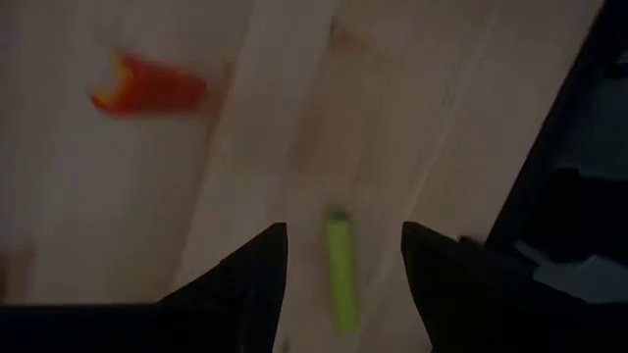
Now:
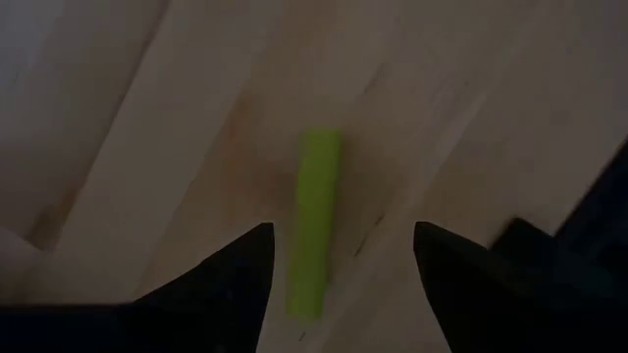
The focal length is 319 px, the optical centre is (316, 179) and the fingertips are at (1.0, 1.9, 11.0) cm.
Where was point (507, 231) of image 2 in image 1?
[459, 245]
